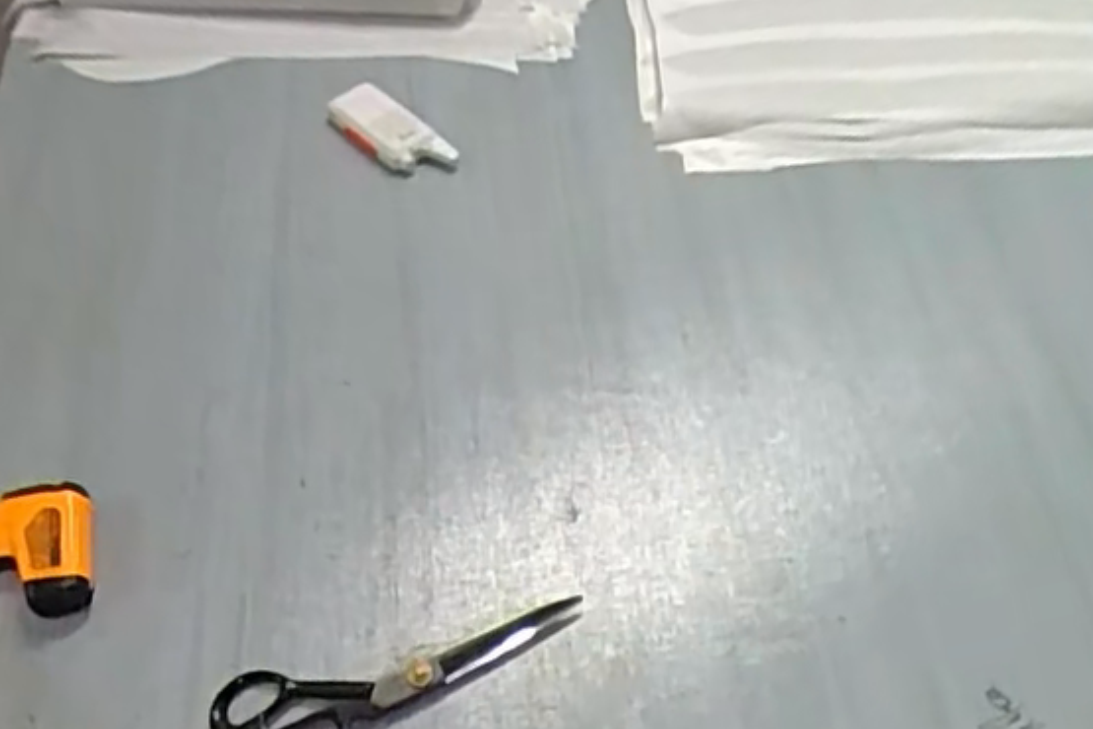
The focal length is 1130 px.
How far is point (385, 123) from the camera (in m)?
0.992
